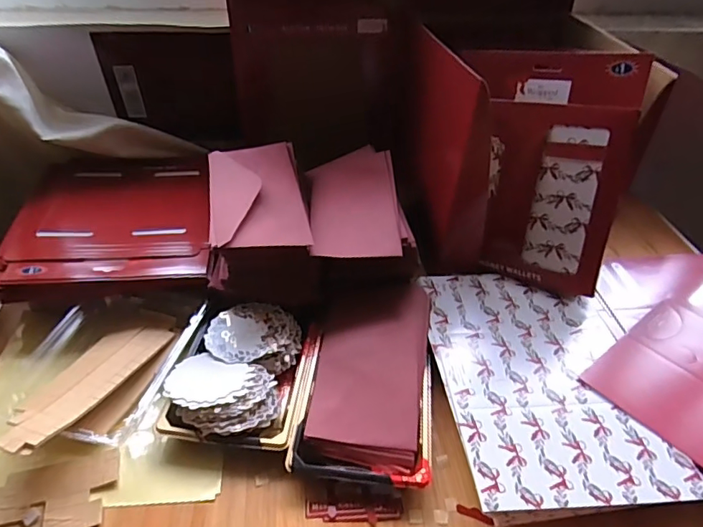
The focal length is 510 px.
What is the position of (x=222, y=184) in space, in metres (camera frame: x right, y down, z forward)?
(-0.137, -0.084, 0.546)

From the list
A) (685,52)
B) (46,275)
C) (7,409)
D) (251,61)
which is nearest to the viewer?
(7,409)

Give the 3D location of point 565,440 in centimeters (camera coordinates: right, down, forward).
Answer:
(17.2, 14.2, 41.2)

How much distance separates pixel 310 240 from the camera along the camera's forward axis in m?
0.501

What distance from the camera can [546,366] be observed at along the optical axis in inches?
18.60

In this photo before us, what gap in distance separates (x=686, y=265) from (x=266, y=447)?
51.6cm

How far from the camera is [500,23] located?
745 mm

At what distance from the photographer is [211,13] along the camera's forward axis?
2.221 feet

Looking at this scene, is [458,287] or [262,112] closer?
[458,287]

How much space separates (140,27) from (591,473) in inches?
27.47

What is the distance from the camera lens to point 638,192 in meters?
0.845

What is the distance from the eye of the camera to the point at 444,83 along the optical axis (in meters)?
0.518

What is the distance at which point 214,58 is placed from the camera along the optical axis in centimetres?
68.7

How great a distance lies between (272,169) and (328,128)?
0.157 metres

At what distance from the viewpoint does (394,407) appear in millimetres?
445

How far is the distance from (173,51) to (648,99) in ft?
1.842

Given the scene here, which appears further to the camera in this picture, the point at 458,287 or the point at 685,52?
the point at 685,52

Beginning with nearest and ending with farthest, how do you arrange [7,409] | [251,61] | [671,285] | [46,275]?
[7,409] < [46,275] < [671,285] < [251,61]

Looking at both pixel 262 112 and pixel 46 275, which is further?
pixel 262 112

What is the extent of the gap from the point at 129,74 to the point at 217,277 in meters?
0.339

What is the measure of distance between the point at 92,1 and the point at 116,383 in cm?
53.0

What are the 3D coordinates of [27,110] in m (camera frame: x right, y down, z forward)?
(-0.373, -0.176, 0.591)

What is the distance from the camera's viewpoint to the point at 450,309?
0.527m
